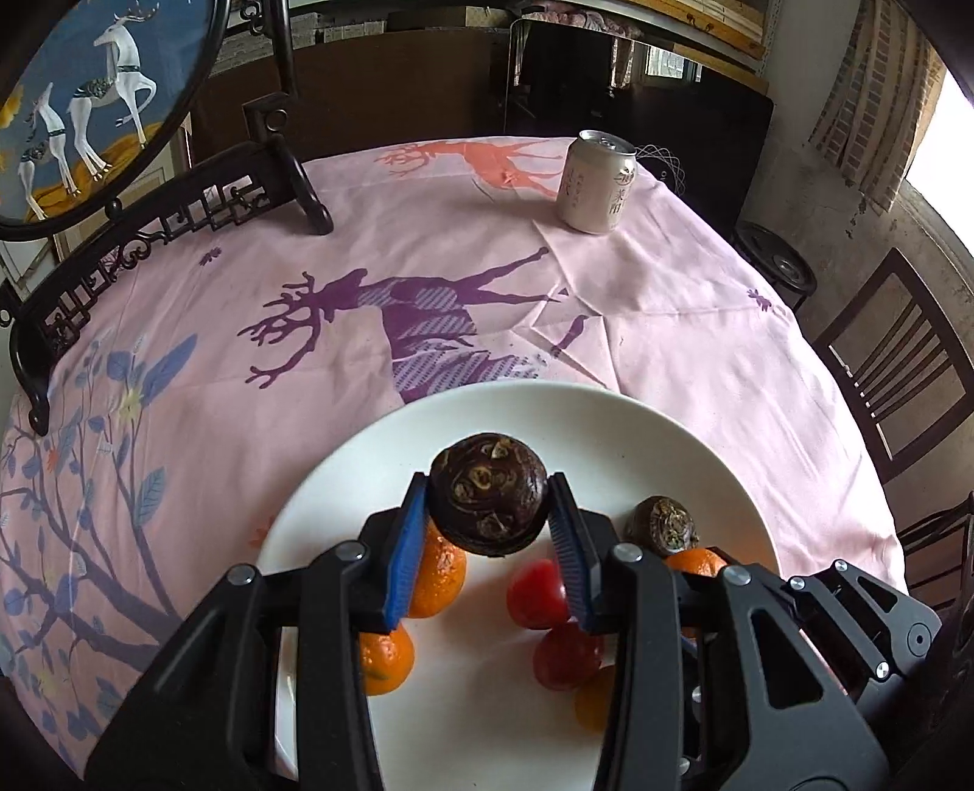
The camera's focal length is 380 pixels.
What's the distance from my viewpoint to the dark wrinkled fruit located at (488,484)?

107 mm

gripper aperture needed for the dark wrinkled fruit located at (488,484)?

36 mm

